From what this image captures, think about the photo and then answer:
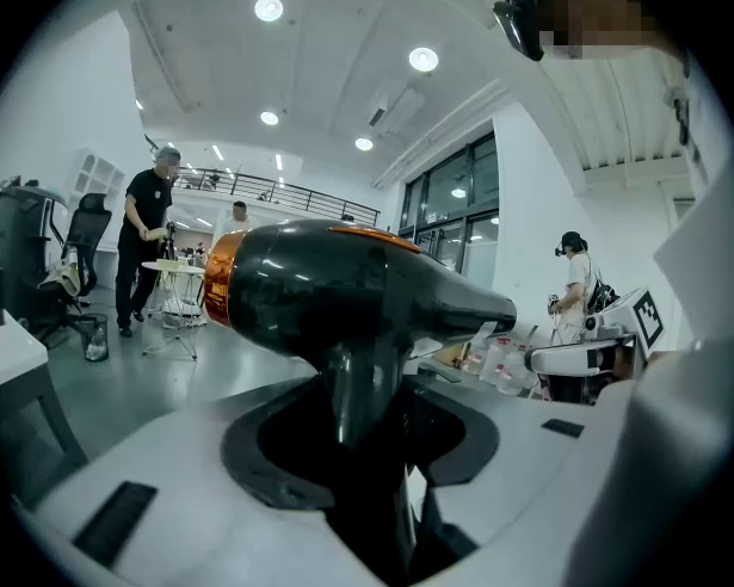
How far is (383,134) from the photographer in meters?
4.218

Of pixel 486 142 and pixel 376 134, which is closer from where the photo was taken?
pixel 486 142

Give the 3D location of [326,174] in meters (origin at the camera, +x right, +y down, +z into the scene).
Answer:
(-1.469, -4.389, 5.734)

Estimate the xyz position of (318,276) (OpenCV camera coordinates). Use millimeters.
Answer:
(-21, -7, 73)

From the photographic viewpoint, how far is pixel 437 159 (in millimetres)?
3998

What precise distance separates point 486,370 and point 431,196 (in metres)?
4.621

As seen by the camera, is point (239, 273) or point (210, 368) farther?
point (210, 368)

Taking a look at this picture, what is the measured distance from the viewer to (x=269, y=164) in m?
5.771

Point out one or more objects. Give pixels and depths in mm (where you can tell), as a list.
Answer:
- white ceiling (339,82)
- railed mezzanine (279,189): 5142 mm

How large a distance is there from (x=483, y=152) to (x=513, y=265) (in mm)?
3048

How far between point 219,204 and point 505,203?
709.7cm

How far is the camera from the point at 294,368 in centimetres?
136.5

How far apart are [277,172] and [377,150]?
453.5cm

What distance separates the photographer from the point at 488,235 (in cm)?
294.7

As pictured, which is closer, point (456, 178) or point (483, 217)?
point (483, 217)

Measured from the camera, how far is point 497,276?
2.322 metres

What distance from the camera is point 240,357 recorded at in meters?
1.258

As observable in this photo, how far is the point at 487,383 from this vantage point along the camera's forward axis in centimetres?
170.1
